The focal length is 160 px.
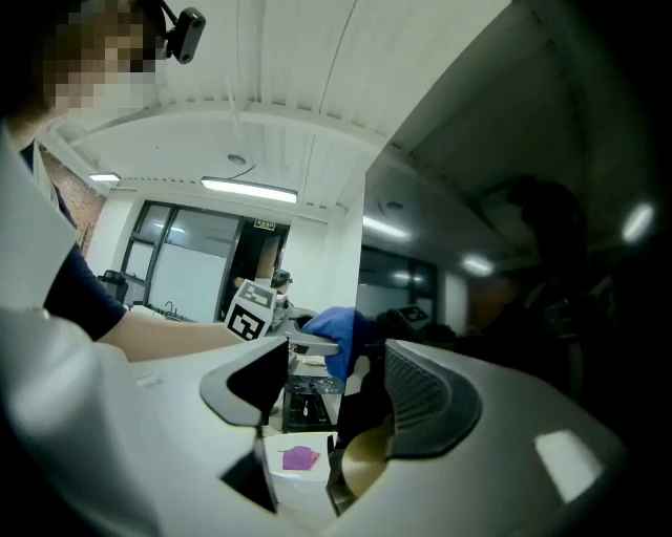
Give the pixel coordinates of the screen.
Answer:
(505, 262)

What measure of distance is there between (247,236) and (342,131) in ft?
7.777

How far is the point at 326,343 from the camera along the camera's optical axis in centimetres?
23.9

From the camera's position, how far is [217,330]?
0.216 m

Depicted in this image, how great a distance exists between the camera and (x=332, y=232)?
2.478 m

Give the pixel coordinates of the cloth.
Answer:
(339, 329)

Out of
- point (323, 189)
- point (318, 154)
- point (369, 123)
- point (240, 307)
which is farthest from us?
point (323, 189)

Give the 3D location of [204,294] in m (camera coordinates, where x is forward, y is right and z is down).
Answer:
(2.323, -2.359, 0.493)

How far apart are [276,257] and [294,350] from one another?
2.720 m

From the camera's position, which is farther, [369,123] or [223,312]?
[223,312]

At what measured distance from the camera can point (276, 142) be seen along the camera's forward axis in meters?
1.412

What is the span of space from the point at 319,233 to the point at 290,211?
62.4 centimetres

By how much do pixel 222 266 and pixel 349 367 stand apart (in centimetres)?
304.6

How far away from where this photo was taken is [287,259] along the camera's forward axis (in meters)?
2.471

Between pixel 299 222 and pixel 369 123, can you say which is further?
pixel 299 222

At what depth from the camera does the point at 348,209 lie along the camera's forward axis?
8.199 ft

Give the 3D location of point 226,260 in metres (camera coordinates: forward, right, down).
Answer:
(2.474, -1.952, -0.106)

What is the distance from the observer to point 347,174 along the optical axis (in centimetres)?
182.4

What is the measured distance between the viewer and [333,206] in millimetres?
2553
